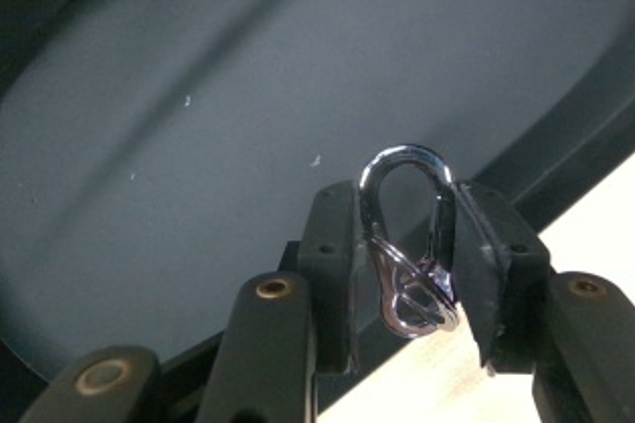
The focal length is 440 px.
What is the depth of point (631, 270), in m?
0.16
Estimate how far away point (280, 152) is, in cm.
15.2
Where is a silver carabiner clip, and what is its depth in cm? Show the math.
Pixel: (419, 298)
Opposite edges: (405, 146), (411, 336)
Apparent size = sqrt((411 - 405)^2 + (336 - 146)^2) = 190 px
True size ≈ 4.8 cm
Depth = focal length * true size / apparent size = 440 * 4.8 / 190 = 11.1 cm
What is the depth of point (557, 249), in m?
0.16
